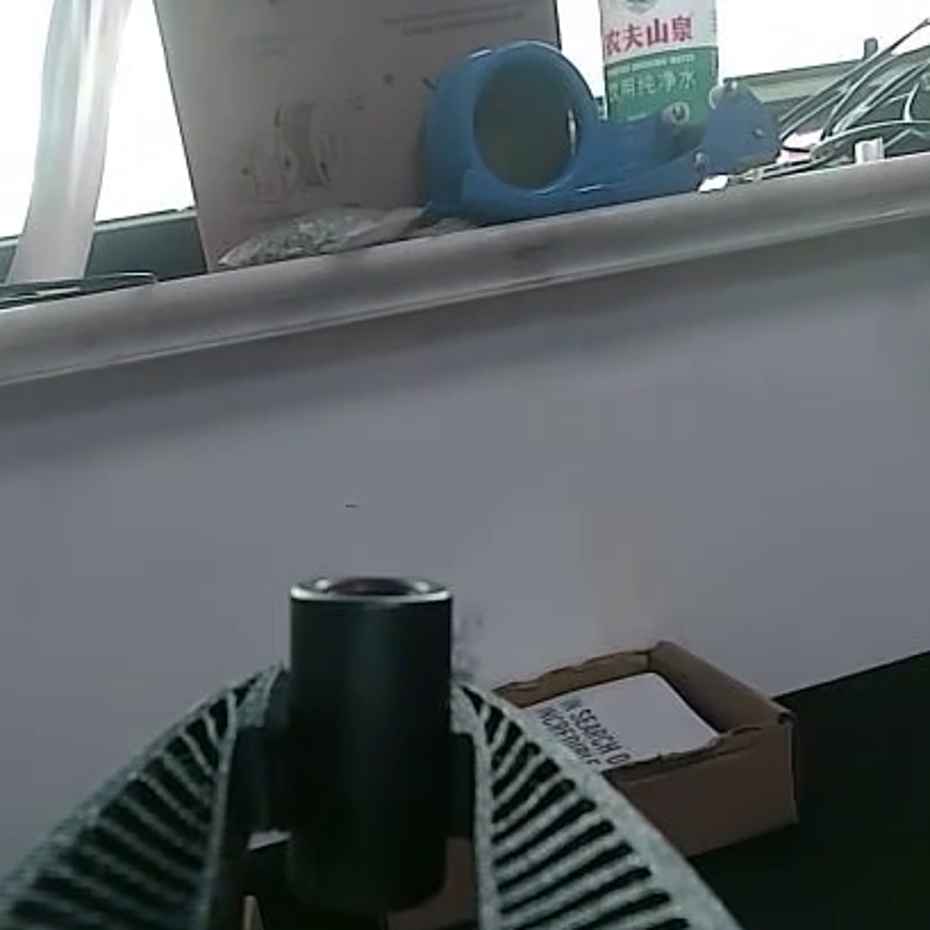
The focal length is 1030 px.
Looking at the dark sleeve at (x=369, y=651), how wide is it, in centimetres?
2.2 centimetres.
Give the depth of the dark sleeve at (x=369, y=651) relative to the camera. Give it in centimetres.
12.2 centimetres.
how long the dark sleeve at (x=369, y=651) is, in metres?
0.041 metres.
